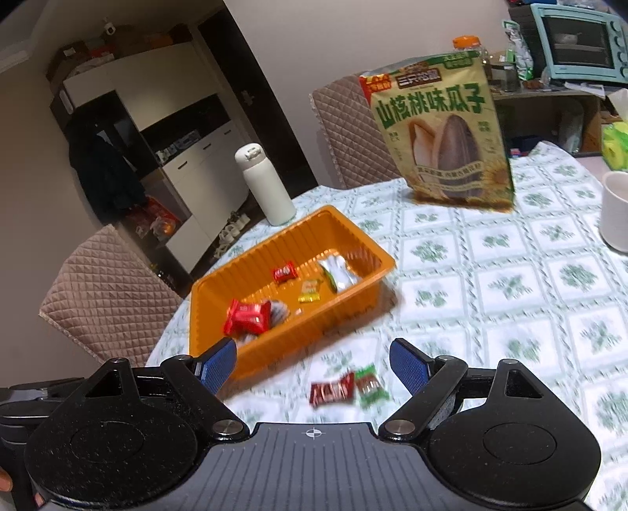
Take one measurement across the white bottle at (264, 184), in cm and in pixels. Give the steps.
Actual size ≈ 6.7 cm
Edges: (251, 192), (279, 177)
Size in the image = sqrt((279 - 251)^2 + (192 - 177)^2) = 32 px
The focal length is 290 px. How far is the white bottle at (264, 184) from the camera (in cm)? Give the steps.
Depth = focal length * actual size / size in the image = 290 * 6.7 / 32 = 60.7 cm
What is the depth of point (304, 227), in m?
0.47
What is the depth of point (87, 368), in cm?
156.2
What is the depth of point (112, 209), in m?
1.87
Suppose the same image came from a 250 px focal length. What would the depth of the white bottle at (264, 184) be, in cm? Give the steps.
Depth = focal length * actual size / size in the image = 250 * 6.7 / 32 = 52.3 cm
